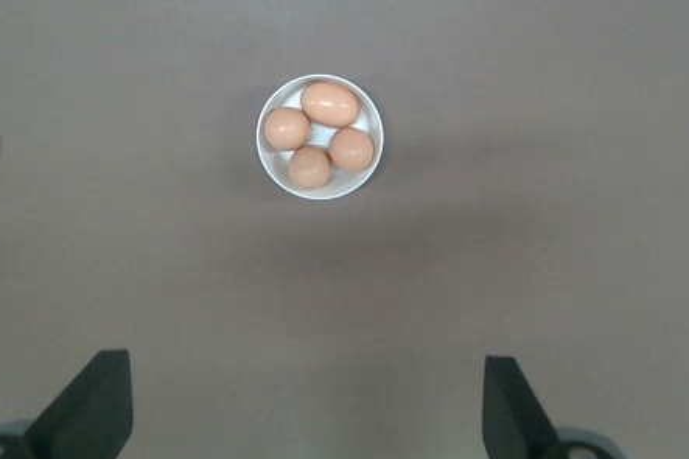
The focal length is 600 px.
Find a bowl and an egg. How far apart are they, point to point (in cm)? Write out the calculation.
Bowl: pixel (342, 182), depth ≈ 58.3 cm
Egg: pixel (328, 101), depth ≈ 56.5 cm
Offset across the image ≈ 7.8 cm
Depth offset = 58.3 - 56.5 = 1.8 cm
Total distance = √(offset across the image² + depth offset²) = √(7.8² + 1.8²) = 8.0 cm
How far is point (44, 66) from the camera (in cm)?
59.8
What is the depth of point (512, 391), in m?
0.127
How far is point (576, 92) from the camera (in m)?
0.609
